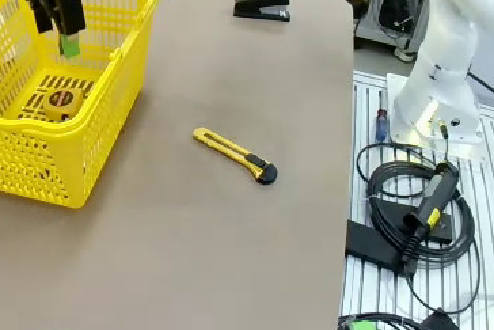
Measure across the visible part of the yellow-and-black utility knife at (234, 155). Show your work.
Real size ~ 14.2 cm
Edge pixels: (194, 132), (274, 178)
Apparent size = sqrt((274 - 194)**2 + (178 - 132)**2) = 92 px
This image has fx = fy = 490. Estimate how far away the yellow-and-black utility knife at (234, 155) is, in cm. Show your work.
Depth = focal length * real size / apparent size = 490 * 14.2 / 92 = 75.6 cm
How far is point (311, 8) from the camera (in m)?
1.015
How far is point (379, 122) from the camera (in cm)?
98.1
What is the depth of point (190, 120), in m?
0.769
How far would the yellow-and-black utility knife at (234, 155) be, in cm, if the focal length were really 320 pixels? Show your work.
Depth = focal length * real size / apparent size = 320 * 14.2 / 92 = 49.4 cm
